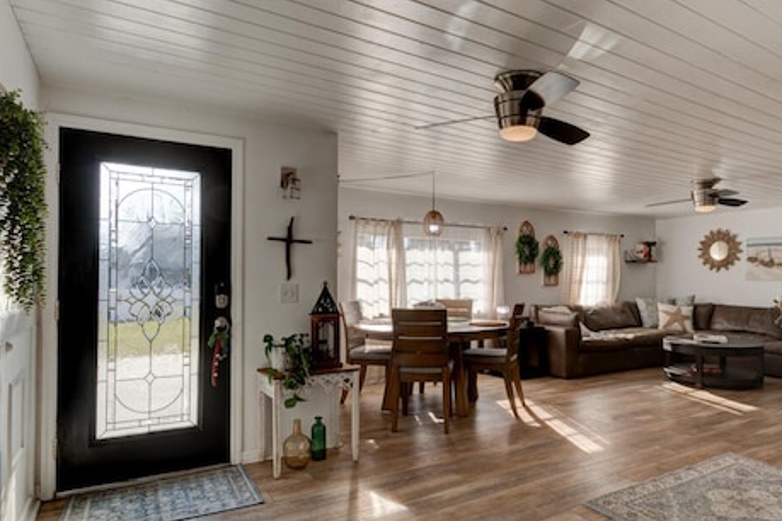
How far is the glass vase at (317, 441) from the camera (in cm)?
351.0
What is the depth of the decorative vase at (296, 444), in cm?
331.2
